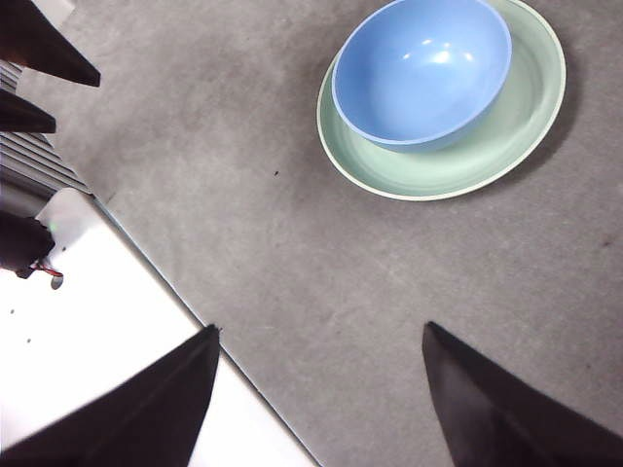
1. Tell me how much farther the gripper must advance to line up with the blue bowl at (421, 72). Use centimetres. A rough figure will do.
31 cm
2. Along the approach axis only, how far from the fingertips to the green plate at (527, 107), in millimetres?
257 mm
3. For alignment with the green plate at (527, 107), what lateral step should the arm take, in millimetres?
right: 164 mm
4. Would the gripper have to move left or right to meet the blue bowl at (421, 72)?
right
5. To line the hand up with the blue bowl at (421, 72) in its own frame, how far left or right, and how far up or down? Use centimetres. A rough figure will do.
right: 9 cm / up: 6 cm
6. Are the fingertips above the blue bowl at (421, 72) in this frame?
no
